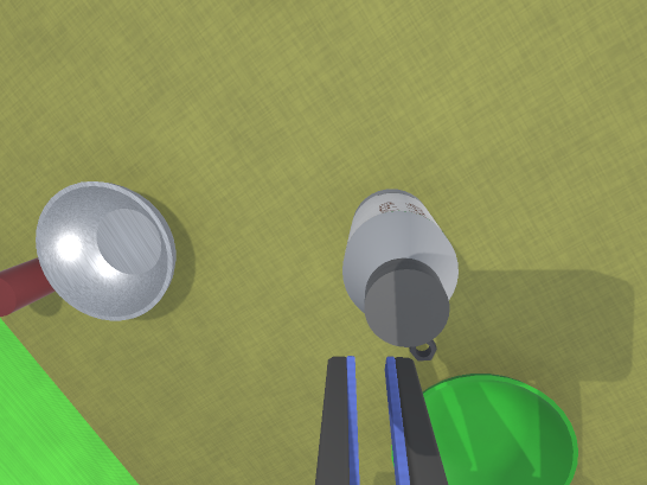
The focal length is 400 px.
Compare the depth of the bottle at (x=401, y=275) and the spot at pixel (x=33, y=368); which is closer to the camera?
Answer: the bottle at (x=401, y=275)
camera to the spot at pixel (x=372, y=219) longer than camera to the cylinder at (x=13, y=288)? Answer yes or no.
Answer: no
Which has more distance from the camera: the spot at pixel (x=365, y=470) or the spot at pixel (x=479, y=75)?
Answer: the spot at pixel (x=365, y=470)
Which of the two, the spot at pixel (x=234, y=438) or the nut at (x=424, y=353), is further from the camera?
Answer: the spot at pixel (x=234, y=438)
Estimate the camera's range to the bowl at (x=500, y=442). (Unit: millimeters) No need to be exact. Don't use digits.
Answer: two hundred ninety-three millimetres
